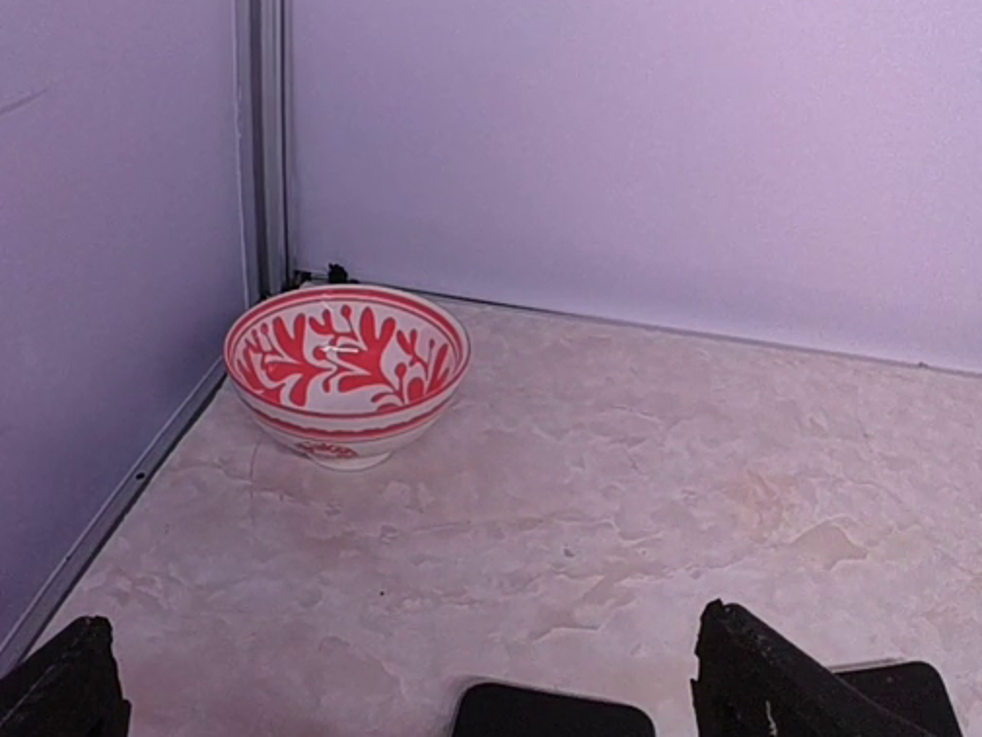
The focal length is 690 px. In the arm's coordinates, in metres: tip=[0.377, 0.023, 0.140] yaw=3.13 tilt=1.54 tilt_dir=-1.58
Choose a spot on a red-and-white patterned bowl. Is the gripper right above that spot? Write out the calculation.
Red-and-white patterned bowl: pixel (349, 364)
Going straight down, the gripper lands: below the image
Offset right in the image ~ -0.024 m
Offset up in the image ~ 0.254 m
Image right, in the arm's axes = (cos(yaw), sin(yaw)) = (cos(3.13), sin(3.13)) = (-1.000, 0.012)
Image up, in the arm's axes = (-sin(yaw), cos(yaw)) = (-0.012, -1.000)
Move = offset right * image right + offset up * image up = -0.024 * (-1.000, 0.012) + 0.254 * (-0.012, -1.000) = (0.021, -0.254) m
Goal = tip + move = (0.377, 0.023) + (0.021, -0.254) = (0.398, -0.231) m
Distance to move = sqrt(0.021**2 + (-0.254)**2) = 0.255 m
Lined up (within 0.02 m)? 0.255 >= 0.02, so no
